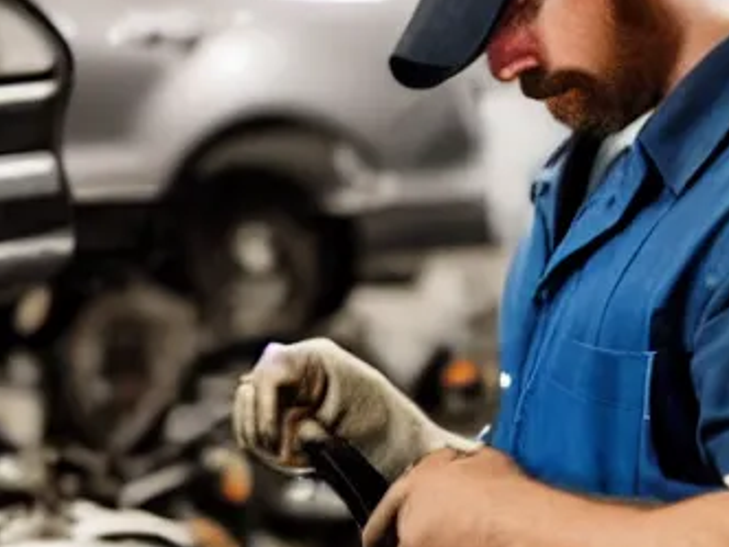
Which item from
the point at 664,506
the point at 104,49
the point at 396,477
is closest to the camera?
the point at 664,506

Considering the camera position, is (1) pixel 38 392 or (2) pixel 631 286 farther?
(1) pixel 38 392

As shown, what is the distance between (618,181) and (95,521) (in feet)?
3.95

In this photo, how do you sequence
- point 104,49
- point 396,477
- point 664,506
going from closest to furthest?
point 664,506, point 396,477, point 104,49

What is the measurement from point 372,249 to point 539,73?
144 cm

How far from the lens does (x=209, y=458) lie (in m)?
2.57

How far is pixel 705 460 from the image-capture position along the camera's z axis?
116cm

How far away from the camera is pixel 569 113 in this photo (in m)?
1.27

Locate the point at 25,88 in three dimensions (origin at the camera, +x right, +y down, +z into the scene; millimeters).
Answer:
(-524, -286, 2280)

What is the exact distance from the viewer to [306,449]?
140cm

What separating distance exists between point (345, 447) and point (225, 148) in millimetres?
1247

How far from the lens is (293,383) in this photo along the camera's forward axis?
141cm

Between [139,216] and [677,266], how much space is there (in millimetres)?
1457

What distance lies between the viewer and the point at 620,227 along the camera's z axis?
123 centimetres

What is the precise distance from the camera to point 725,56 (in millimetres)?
1210

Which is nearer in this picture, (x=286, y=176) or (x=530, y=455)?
(x=530, y=455)

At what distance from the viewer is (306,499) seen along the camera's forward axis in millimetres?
3126

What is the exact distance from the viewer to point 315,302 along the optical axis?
2658 mm

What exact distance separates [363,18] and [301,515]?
115 centimetres

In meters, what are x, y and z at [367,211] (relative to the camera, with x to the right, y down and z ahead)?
(0.00, -0.11, 2.66)

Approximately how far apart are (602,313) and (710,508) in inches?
7.0

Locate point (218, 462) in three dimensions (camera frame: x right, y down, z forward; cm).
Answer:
(-25, 33, 256)

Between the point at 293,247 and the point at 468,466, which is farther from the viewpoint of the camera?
the point at 293,247
